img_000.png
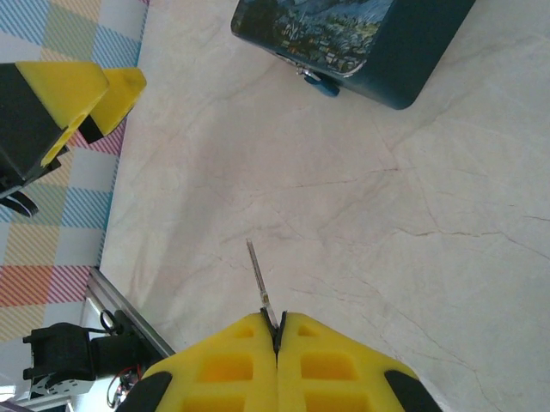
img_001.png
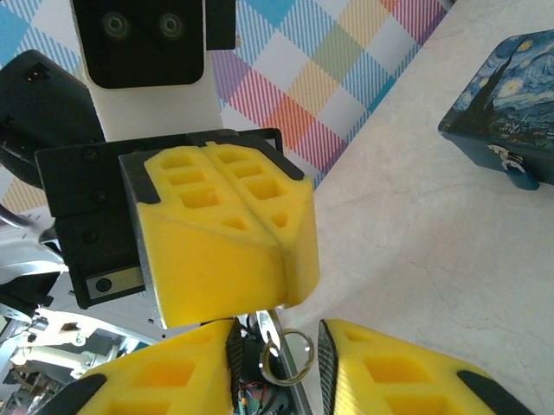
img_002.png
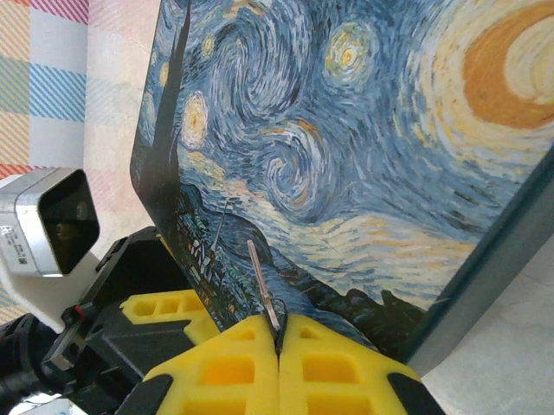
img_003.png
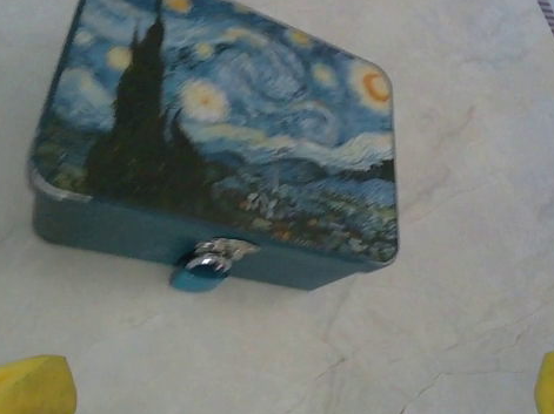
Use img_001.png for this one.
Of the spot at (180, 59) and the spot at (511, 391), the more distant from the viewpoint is the spot at (511, 391).
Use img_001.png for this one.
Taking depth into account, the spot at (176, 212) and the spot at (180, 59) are 8 centimetres apart.
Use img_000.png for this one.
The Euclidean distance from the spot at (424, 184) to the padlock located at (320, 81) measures 12 centimetres.
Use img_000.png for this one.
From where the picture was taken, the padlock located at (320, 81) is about 29 centimetres away.
